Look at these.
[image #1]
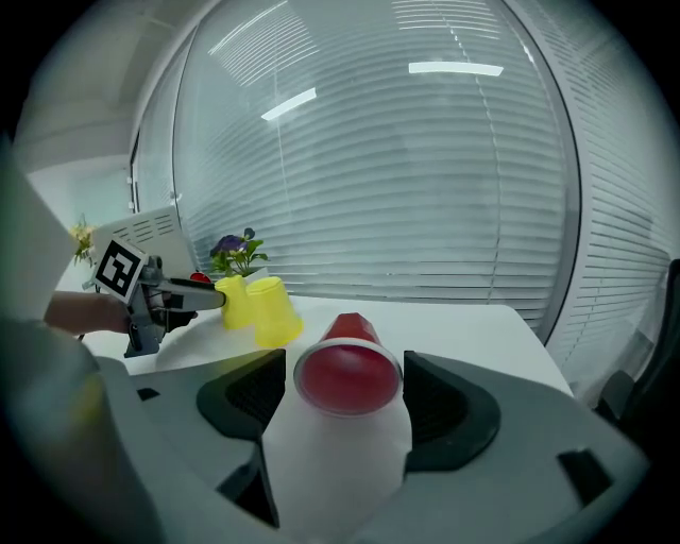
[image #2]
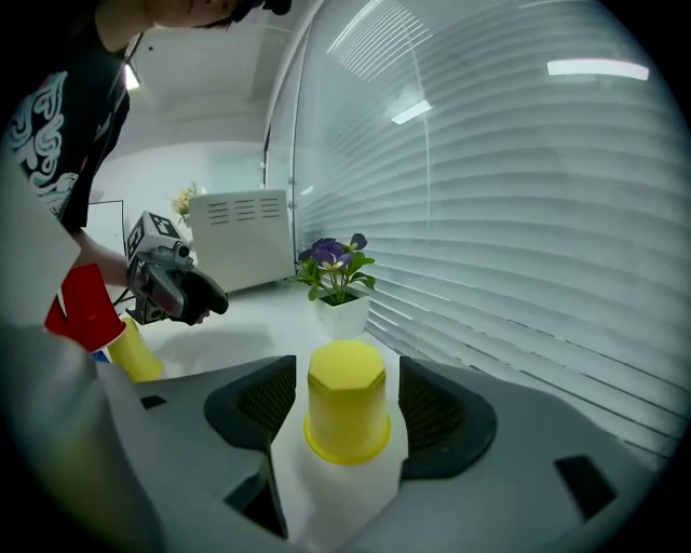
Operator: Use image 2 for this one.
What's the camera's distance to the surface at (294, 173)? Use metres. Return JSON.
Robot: {"result_m": 0.555}
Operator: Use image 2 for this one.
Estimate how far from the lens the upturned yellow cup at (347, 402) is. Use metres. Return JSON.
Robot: {"result_m": 0.075}
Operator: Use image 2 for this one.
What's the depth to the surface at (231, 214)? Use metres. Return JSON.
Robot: {"result_m": 0.340}
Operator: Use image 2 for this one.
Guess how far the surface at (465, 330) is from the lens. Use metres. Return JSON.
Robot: {"result_m": 0.146}
